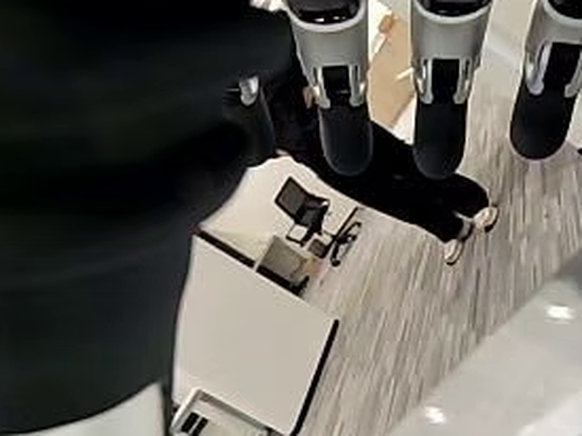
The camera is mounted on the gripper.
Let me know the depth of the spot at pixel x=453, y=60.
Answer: 0.164 m.
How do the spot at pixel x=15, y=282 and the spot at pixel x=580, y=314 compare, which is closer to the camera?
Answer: The spot at pixel x=15, y=282.
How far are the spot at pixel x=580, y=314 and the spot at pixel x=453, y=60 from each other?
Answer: 0.071 m.
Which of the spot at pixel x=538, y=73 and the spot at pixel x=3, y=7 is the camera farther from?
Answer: The spot at pixel x=538, y=73.
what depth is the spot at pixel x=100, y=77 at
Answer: 0.052 m.
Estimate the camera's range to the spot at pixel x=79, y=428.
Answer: 0.063 m.
